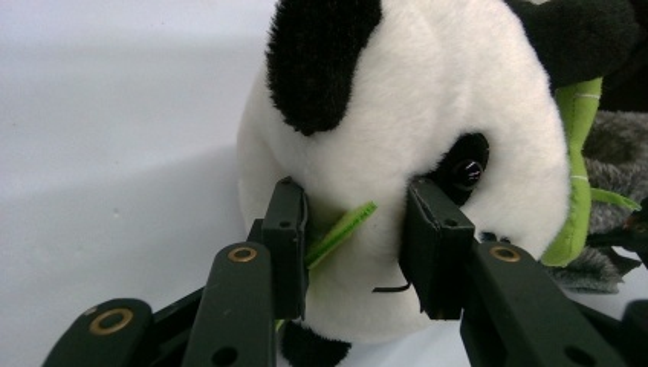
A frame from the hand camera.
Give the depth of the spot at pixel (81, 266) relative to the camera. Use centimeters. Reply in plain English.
Looking through the camera, the spot at pixel (81, 266) is about 11.5 centimeters away.
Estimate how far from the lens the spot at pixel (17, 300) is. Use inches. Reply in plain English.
Looking through the camera, the spot at pixel (17, 300) is about 4.0 inches away.
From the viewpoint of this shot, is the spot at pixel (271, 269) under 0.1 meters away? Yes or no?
Yes.
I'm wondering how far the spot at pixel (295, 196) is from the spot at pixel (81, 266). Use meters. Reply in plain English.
The distance from the spot at pixel (81, 266) to the spot at pixel (295, 196) is 0.084 meters.
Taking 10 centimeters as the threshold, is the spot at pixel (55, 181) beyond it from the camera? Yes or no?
Yes.
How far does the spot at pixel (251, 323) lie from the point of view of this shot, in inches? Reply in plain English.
From the lens, the spot at pixel (251, 323) is about 2.0 inches away.
